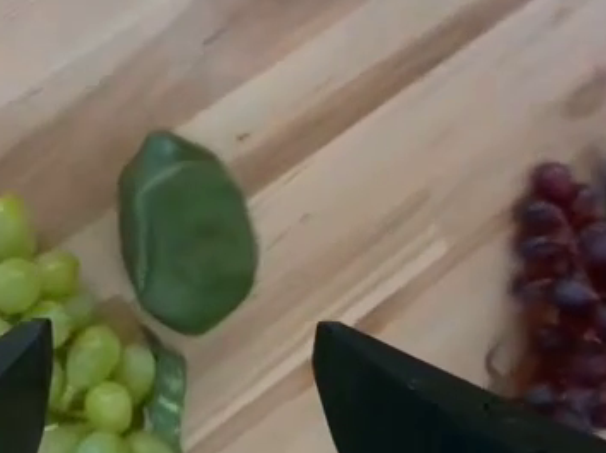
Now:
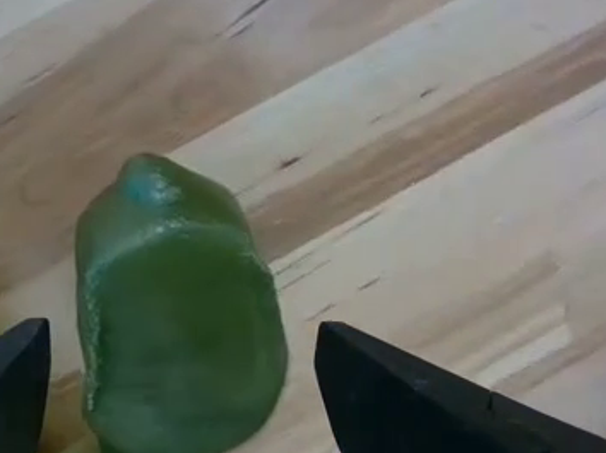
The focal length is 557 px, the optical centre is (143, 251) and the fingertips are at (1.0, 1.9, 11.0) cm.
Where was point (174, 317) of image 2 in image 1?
[191, 218]
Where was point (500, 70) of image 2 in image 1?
[363, 70]
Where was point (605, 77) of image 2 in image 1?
[430, 69]
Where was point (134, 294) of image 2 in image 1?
[164, 207]
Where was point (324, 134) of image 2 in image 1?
[261, 117]
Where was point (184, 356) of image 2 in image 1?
[195, 248]
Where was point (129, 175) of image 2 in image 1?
[150, 141]
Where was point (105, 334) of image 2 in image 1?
[150, 234]
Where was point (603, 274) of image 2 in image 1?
[460, 200]
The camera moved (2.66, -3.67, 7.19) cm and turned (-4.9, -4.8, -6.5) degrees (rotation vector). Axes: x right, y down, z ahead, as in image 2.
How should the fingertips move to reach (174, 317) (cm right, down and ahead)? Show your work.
In image 1: (191, 218)
Lens distortion: small
Without the rotation = (191, 218) rotated by (4.9, 4.8, 6.5) degrees = (245, 178)
Parallax in y = 178 - 317 = -139 px
Pixels from centre = 178 - 251 = -73 px
Depth = (focal length × move down - pixels from centre × move ahead) / parallax = (557 × (-3.67) - (-73) × 7.19) / (-139) = (-2044.19 - (-524.87)) / (-139) = -1519.32 / (-139) = 10.9 cm
Right of the camera = (x - centre x) × depth / focal length = (174 - 143) × 10.9 / 557 = 0.6 cm
Down from the camera = (y - centre y) × depth / focal length = (317 - 251) × 10.9 / 557 = 1.3 cm
Offset = (right, down, depth) - fingertips = (0.6, 1.3, 10.9) - (1.0, 1.9, 11.0) = (-0.4, -0.6, -0.1) cm
Would the fingertips close on that exact spot? yes
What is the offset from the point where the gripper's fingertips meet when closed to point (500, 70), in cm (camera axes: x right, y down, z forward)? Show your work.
In image 1: (363, 70)
Lens distortion: small
Without the rotation = (363, 70) rotated by (4.9, 4.8, 6.5) degrees = (450, 38)
Parallax in x = 450 - 500 = -50 px
Pixels from centre = 450 - 143 = 307 px
Depth = (focal length × move right - pixels from centre × move ahead) / parallax = (557 × 2.66 - 307 × 7.19) / (-50) = (1481.62 - 2207.33) / (-50) = -725.71 / (-50) = 14.5 cm
Right of the camera ≈ 9.4 cm
Down from the camera ≈ -4.8 cm
Offset = (right, down, depth) - fingertips = (9.4, -4.8, 14.5) - (1.0, 1.9, 11.0) = (8.4, -6.7, 3.5) cm
Would the fingertips close on that exact spot? no
